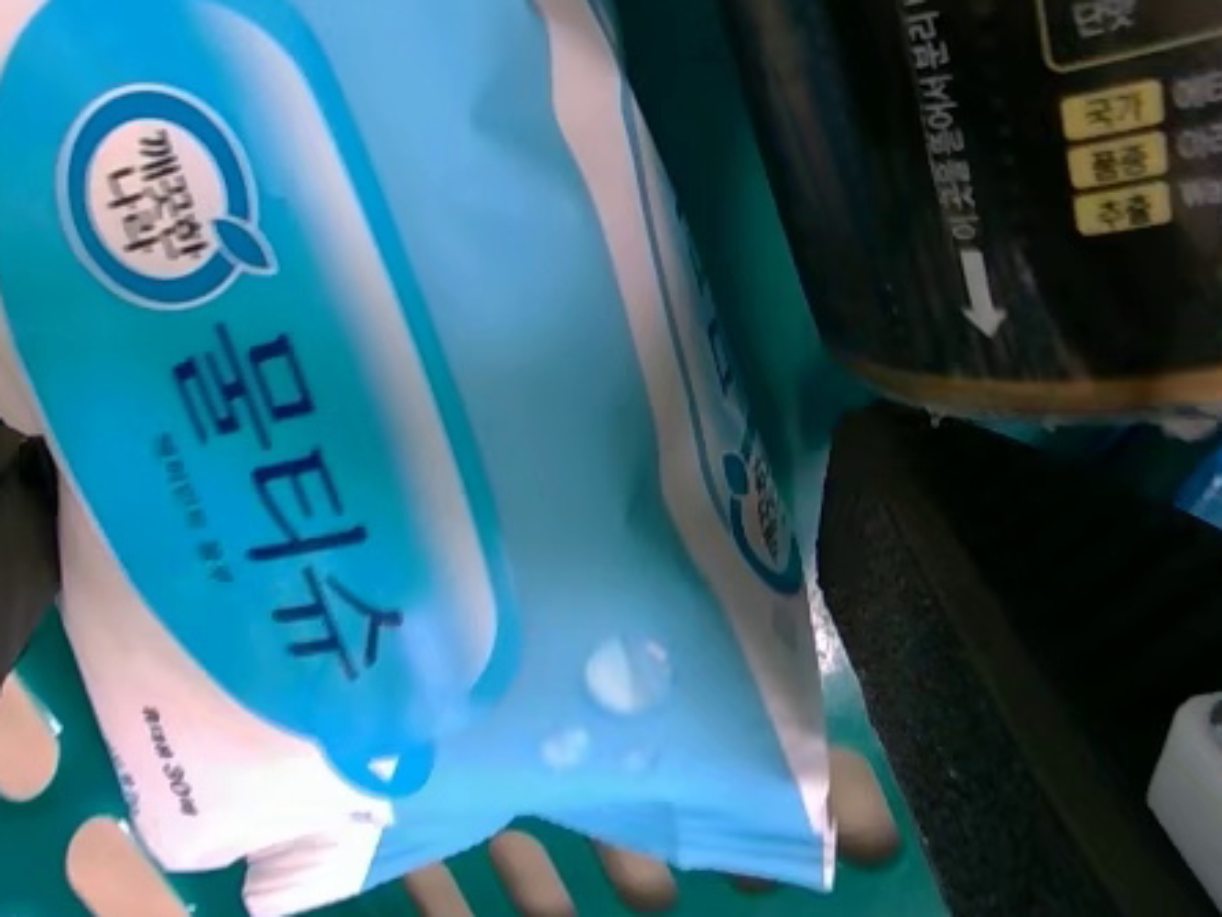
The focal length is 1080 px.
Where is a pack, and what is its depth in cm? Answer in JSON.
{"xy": [377, 253], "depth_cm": 9.3}
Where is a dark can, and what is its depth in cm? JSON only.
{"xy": [1064, 61], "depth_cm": 6.8}
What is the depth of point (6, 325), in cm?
10.4
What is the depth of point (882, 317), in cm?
8.7
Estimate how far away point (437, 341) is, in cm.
9.5
